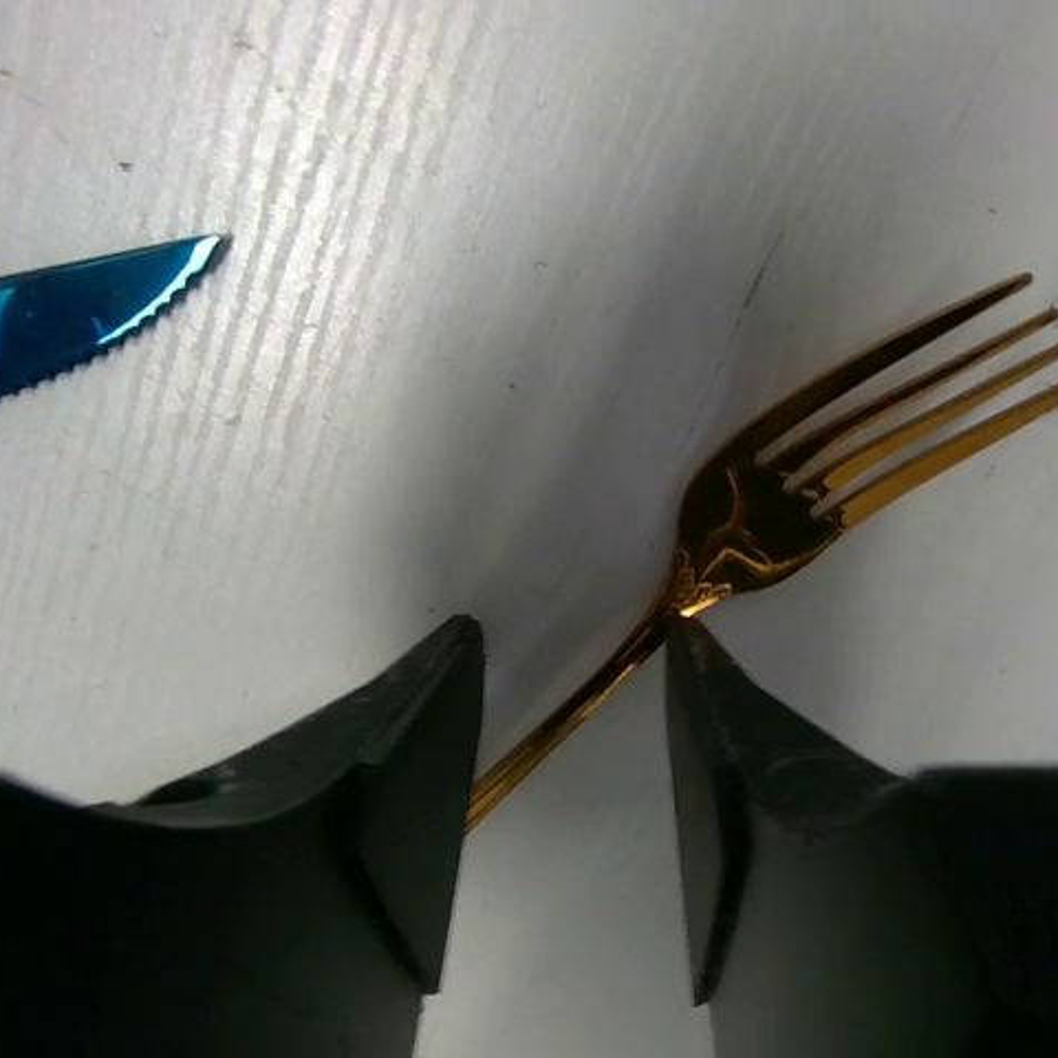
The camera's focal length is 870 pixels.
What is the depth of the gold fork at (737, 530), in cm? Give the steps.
True span ≈ 2.4 cm
Endpoints: (696, 473), (775, 583)
Apparent span = √((775 − 696)² + (583 − 473)²) = 135 px
Depth = focal length × true span / apparent span = 870 × 2.4 / 135 = 15.5 cm
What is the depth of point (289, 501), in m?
0.138
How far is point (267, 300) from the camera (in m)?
0.127
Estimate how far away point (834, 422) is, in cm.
14.3
